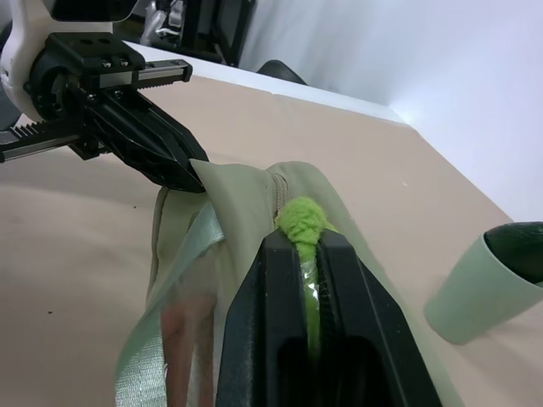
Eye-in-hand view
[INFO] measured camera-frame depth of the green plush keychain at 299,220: 0.086 meters.
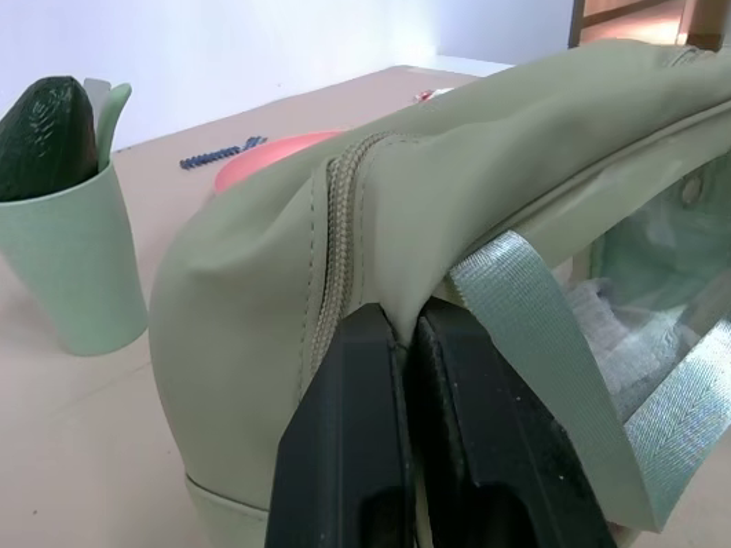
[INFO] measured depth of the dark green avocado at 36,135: 0.263 meters.
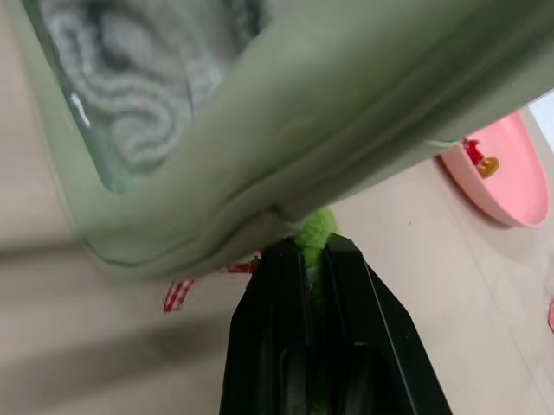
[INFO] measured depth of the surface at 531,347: 0.275 meters.
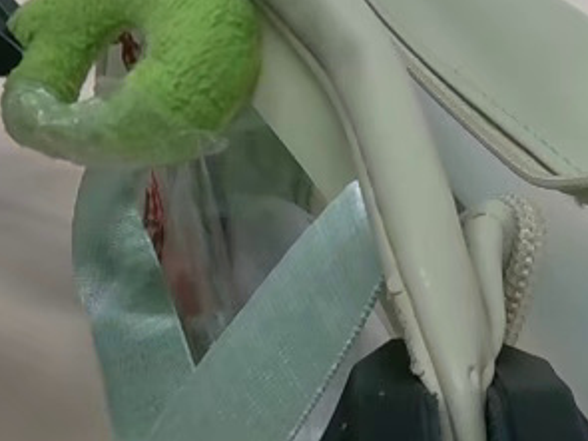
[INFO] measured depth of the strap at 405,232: 0.091 meters.
